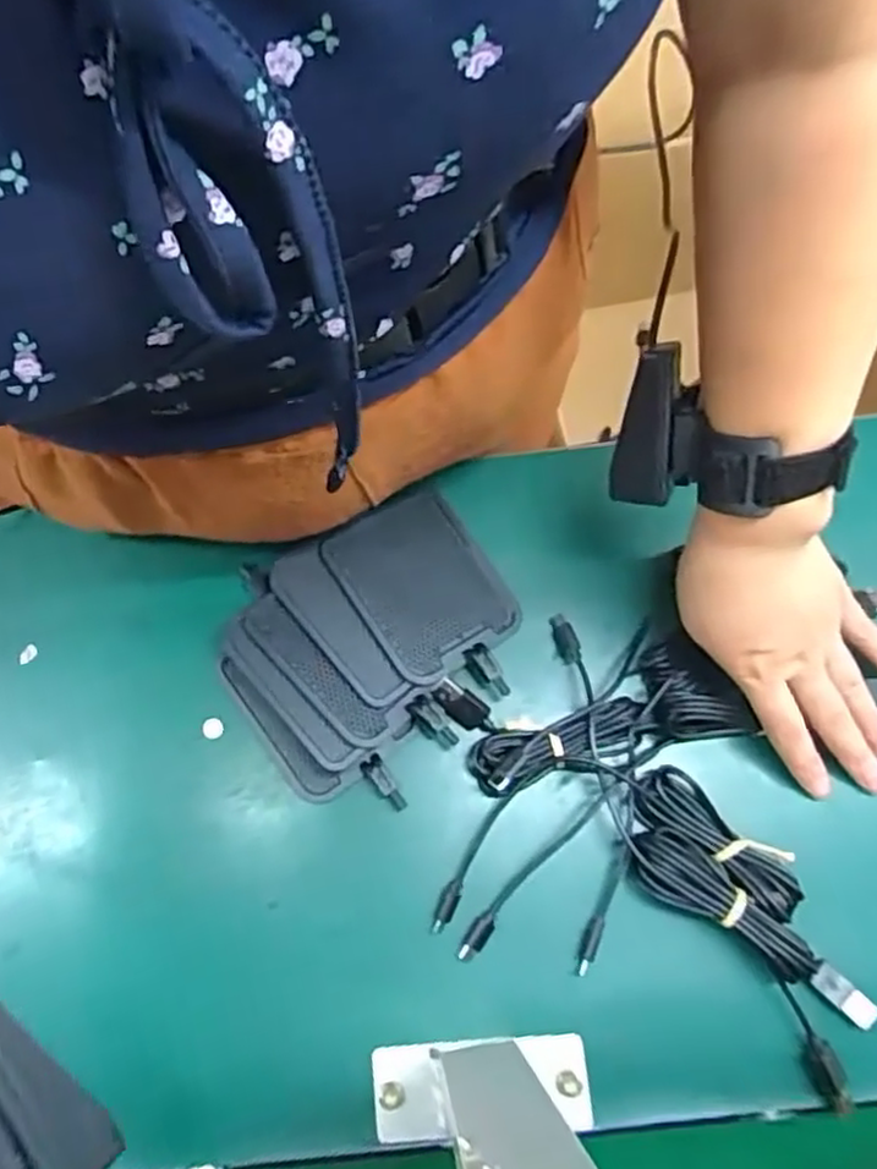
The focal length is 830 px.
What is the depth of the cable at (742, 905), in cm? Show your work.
Opposite edges: (613, 804), (846, 1079)
Physical size ≈ 17.7 cm
Apparent size = √((846 − 613)² + (1079 − 804)²) = 360 px
Distance from the camera = focal length × physical size / apparent size = 830 × 17.7 / 360 = 40.8 cm
